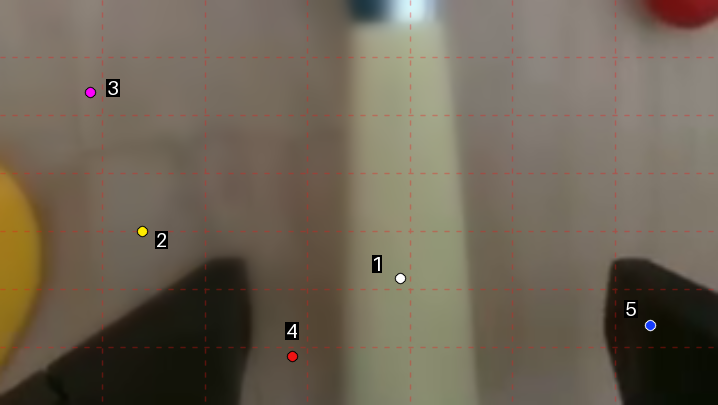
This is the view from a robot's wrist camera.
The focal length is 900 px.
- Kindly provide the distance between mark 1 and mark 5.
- roughly 0.026 m
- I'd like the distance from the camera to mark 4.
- roughly 0.111 m
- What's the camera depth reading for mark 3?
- roughly 0.101 m
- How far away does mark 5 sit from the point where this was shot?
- roughly 0.095 m
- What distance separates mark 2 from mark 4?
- roughly 0.024 m
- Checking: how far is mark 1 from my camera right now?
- roughly 0.098 m
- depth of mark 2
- roughly 0.105 m
